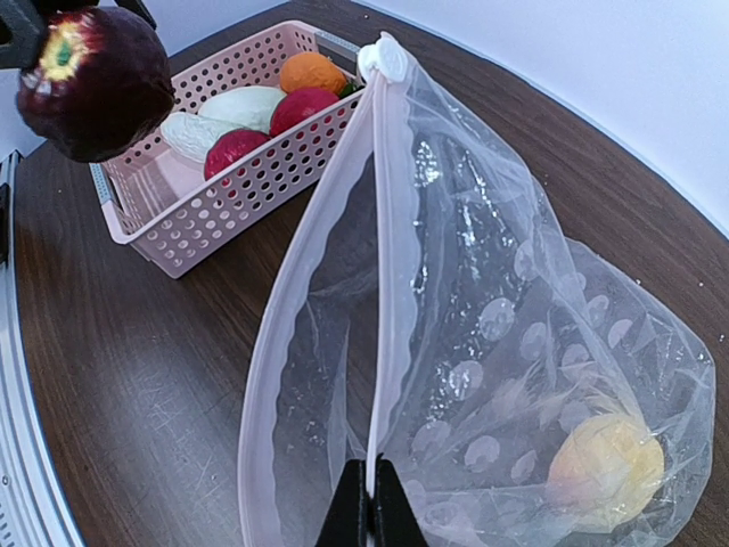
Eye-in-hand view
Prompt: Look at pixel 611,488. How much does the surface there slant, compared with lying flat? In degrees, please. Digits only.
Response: 12

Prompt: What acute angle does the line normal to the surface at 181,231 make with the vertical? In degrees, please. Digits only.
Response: 86

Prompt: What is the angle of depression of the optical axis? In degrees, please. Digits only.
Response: 61

